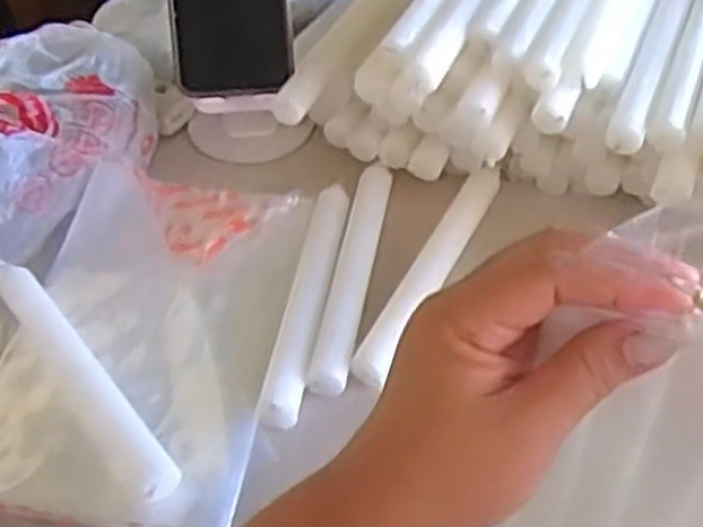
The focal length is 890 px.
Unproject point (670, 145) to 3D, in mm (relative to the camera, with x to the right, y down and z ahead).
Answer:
(189, -70, 522)

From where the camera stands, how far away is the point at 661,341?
0.846ft

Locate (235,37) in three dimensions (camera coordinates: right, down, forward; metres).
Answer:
(-0.094, -0.183, 0.724)

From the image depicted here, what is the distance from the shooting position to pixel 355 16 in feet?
2.19

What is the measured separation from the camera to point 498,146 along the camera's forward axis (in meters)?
0.56

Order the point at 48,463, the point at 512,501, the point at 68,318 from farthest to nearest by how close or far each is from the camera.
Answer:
the point at 68,318
the point at 48,463
the point at 512,501

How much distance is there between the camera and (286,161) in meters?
0.68

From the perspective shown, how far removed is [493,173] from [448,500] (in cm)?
38.7

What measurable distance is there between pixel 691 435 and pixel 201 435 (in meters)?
0.27

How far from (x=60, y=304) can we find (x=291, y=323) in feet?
0.47

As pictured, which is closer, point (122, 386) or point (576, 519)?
point (576, 519)

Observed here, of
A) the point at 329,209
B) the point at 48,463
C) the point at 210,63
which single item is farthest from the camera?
the point at 210,63

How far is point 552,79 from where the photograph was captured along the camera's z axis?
1.799 ft

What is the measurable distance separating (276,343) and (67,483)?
13.6 cm

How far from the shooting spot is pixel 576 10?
1.941 feet

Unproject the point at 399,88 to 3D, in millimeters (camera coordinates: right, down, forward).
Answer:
(31, -112, 570)

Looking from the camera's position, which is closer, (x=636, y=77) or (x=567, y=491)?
(x=567, y=491)

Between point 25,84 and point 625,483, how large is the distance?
0.48 metres

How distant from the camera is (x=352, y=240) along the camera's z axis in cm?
58.3

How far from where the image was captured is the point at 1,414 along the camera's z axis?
0.50 m

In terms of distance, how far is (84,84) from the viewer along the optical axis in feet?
2.05

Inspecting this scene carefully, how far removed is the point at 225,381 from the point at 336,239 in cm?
12.7

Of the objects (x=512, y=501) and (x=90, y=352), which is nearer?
(x=512, y=501)
